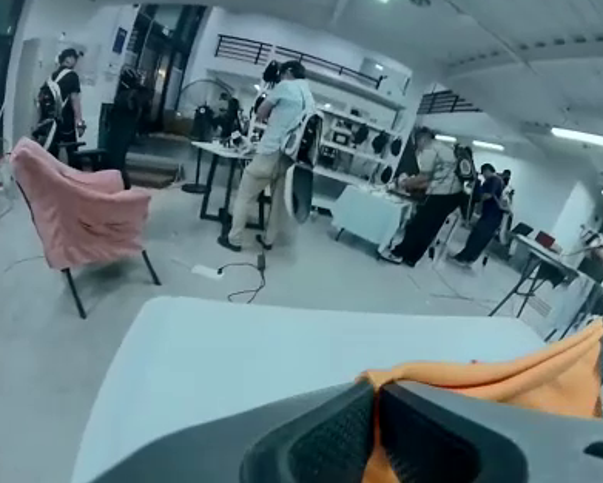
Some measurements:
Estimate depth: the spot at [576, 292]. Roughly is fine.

Looks like 0.61 meters.

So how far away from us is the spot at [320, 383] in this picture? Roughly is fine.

It's about 0.24 meters away.

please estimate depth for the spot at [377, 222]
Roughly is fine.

Close to 2.27 meters.

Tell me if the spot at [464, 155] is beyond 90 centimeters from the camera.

Yes.

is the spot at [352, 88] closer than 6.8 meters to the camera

Yes.

